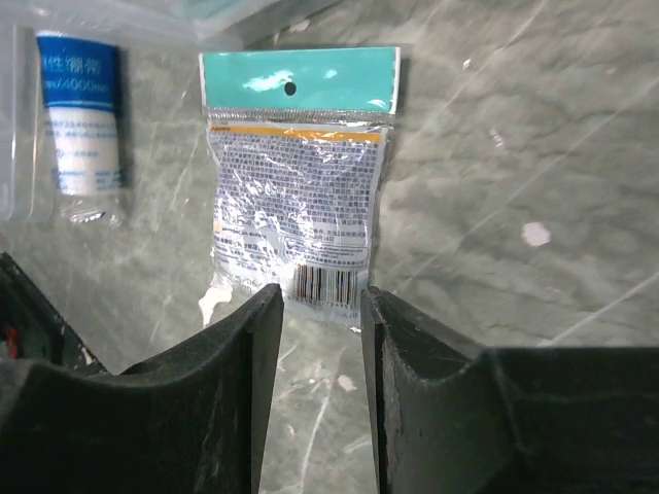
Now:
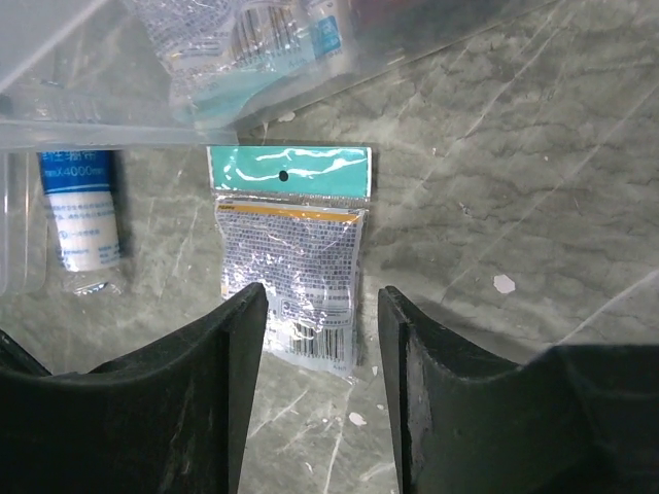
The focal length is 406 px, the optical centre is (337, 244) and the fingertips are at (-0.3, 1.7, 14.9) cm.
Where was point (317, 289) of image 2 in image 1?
[327, 224]
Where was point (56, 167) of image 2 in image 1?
[56, 77]
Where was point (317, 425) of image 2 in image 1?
[303, 386]
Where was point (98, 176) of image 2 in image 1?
[100, 94]
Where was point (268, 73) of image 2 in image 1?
out of view
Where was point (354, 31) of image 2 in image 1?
out of view
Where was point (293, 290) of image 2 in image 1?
[299, 225]
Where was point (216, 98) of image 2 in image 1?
out of view
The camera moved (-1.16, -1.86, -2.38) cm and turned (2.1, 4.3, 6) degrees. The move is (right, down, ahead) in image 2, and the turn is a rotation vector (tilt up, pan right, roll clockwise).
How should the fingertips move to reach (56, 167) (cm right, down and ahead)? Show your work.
Same point in image 1: (56, 77)
Lens distortion: small
Corrected for the turn = (56, 77) rotated by (-2.1, -4.3, -6) degrees = (-4, 118)
Shift in x = -4 - 56 = -60 px
Pixels from centre = -4 - 337 = -341 px
Depth = (focal length * move right - pixels from centre * move ahead) / shift = (406 * (-1.16) - (-341) * (-2.38)) / (-60) = (-470.96 - 811.58) / (-60) = -1282.54 / (-60) = 21.4 cm
Right of the camera: about -15.1 cm
Down from the camera: about -4.1 cm
From the fingertips = (right, down, depth) - fingertips = (-15.1, -4.1, 21.4) - (-0.3, 1.7, 14.9) = (-14.8, -5.8, 6.5) cm
Between the fingers? no
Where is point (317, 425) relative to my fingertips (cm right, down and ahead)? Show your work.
Same point in image 1: (303, 386)
Lens distortion: small
Corrected for the turn = (303, 386) rotated by (-2.1, -4.3, -6) degrees = (288, 409)
Shift in x = 288 - 317 = -29 px
Pixels from centre = 288 - 337 = -49 px
Depth = (focal length * move right - pixels from centre * move ahead) / shift = (406 * (-1.16) - (-49) * (-2.38)) / (-29) = (-470.96 - 116.62) / (-29) = -587.58 / (-29) = 20.3 cm
Right of the camera = (x - centre x) * depth / focal length = (317 - 337) * 20.3 / 406 = -1.0 cm
Down from the camera = (y - centre y) * depth / focal length = (425 - 244) * 20.3 / 406 = 9.1 cm
From the fingertips = (right, down, depth) - fingertips = (-1.0, 9.1, 20.3) - (-0.3, 1.7, 14.9) = (-0.7, 7.4, 5.4) cm
Between the fingers? no
